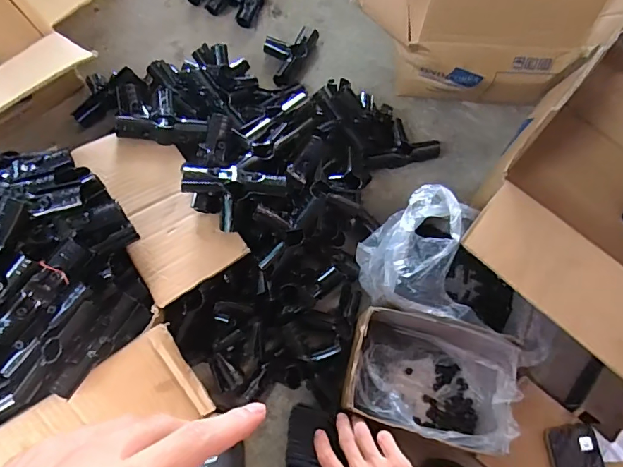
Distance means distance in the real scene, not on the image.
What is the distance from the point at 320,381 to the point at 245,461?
150 millimetres

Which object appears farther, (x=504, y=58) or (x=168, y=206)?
(x=504, y=58)

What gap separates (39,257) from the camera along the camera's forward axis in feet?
1.543

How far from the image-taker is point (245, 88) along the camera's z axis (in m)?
0.755

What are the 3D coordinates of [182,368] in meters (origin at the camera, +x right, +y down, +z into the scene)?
(-0.163, 0.170, 0.558)

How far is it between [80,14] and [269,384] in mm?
775

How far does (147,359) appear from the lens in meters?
0.540

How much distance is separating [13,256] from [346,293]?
0.441 m

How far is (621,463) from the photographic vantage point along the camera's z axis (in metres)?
0.656

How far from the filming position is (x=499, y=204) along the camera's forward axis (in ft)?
2.062

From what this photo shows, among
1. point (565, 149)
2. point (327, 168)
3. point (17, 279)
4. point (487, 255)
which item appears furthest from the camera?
point (565, 149)

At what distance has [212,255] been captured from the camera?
586 mm

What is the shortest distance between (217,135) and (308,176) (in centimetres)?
13.6

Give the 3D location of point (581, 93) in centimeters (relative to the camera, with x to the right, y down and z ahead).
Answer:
(48.9, -25.5, 84.2)

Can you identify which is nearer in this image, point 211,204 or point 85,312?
point 85,312

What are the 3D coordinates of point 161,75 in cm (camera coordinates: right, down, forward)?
(-25.9, -27.4, 76.5)

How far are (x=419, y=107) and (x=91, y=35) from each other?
64.2 cm

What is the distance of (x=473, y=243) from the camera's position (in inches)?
23.59

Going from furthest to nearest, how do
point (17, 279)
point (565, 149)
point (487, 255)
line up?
point (565, 149), point (487, 255), point (17, 279)

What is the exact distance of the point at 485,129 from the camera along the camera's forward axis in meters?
0.872

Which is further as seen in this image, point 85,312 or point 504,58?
point 504,58

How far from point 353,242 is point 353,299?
0.304 ft

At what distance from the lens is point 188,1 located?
0.911m
